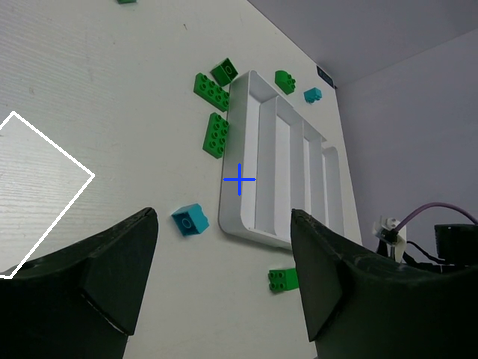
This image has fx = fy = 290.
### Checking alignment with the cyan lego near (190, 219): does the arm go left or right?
Left.

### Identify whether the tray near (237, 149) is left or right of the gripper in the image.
Right.

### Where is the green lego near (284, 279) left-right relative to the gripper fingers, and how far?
Right: 8.3 cm.

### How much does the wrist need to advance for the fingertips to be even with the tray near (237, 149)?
22.5 cm.

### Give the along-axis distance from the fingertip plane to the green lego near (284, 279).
8.8 cm.

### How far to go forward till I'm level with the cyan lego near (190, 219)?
10.0 cm.

